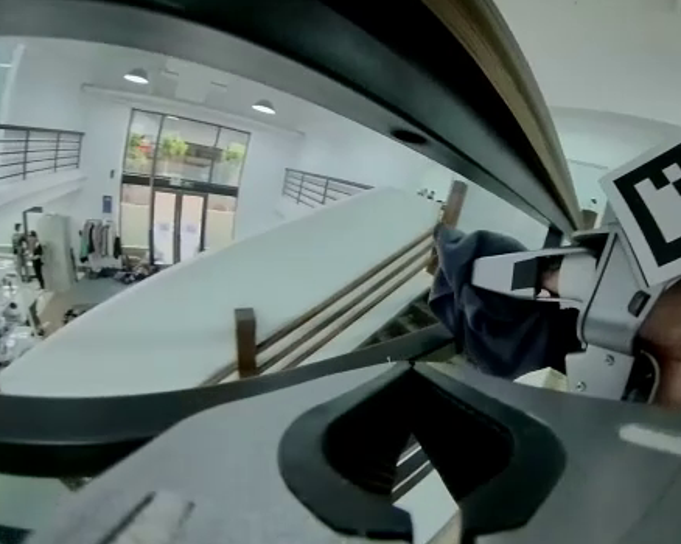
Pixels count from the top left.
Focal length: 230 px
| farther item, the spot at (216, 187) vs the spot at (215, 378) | the spot at (216, 187) |
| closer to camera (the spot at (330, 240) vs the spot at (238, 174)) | the spot at (330, 240) |
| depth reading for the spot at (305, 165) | 608 cm |
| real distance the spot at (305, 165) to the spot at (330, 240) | 509 cm |
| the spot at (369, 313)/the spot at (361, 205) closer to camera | the spot at (361, 205) |
